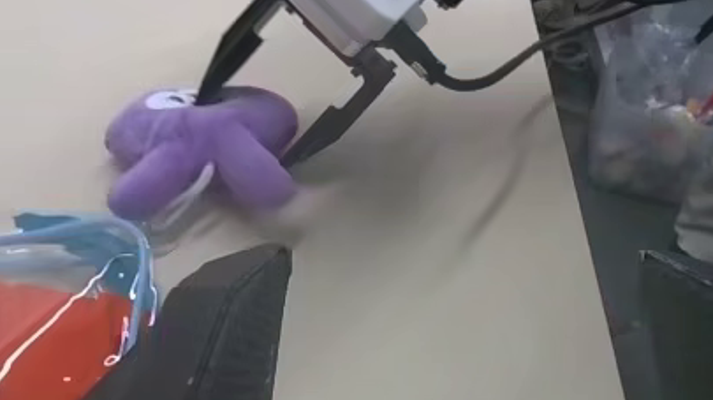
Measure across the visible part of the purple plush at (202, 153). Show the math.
Physical size: about 8.5 cm
Edge pixels: (113, 156), (281, 151)
Size in pixels = sqrt((281 - 113)^2 + (156 - 151)^2) = 168 px
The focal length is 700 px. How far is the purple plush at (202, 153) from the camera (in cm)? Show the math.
Depth = focal length * physical size / size in pixels = 700 * 8.5 / 168 = 35.4 cm
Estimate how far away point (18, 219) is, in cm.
33.0
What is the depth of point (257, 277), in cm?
8.5
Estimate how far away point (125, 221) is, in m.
0.330
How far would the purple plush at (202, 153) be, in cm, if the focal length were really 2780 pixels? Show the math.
Depth = focal length * physical size / size in pixels = 2780 * 8.5 / 168 = 140.7 cm
